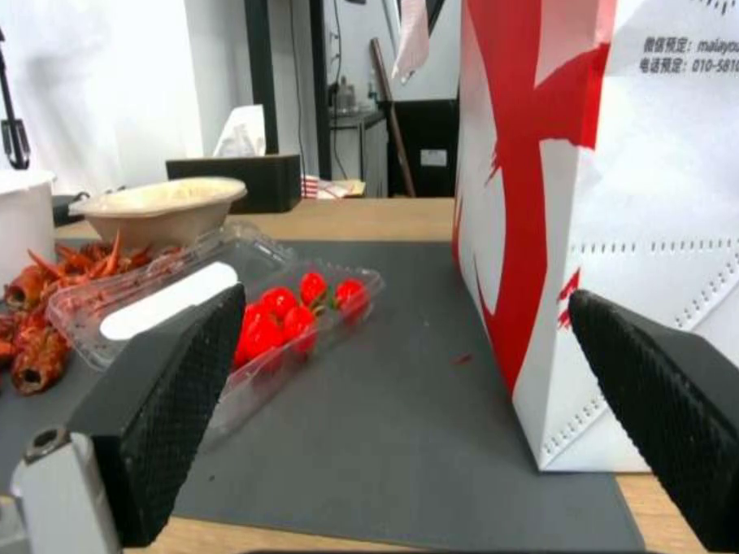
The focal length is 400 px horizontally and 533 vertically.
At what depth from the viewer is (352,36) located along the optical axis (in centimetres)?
248.8

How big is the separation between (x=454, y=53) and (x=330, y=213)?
2184mm

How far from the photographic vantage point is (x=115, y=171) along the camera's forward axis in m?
0.88

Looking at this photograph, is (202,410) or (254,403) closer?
(202,410)

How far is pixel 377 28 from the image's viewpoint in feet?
8.54

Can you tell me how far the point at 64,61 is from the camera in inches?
32.90

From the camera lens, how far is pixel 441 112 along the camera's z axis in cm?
260.3

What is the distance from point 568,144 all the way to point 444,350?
0.573 feet

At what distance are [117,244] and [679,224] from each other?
0.50m

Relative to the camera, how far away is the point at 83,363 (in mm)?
330

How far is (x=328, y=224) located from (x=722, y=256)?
529 millimetres

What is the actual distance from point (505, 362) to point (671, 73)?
149mm

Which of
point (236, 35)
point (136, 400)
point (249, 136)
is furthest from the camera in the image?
point (236, 35)

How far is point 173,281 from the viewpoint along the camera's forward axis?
16.37 inches

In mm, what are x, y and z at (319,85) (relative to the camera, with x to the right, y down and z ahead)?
(-173, -507, 1387)

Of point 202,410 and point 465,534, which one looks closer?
point 202,410

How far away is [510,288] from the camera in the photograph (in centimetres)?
24.7

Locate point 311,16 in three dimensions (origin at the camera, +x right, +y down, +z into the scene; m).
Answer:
(-0.191, -0.652, 1.312)

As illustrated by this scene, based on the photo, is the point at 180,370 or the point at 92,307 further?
the point at 92,307

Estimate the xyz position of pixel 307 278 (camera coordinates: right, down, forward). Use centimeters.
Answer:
(-5.7, 0.1, 36.8)

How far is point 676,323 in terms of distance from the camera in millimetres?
188

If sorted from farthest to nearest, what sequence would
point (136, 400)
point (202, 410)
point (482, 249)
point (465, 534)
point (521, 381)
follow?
point (482, 249), point (521, 381), point (465, 534), point (202, 410), point (136, 400)

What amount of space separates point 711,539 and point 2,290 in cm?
60.7
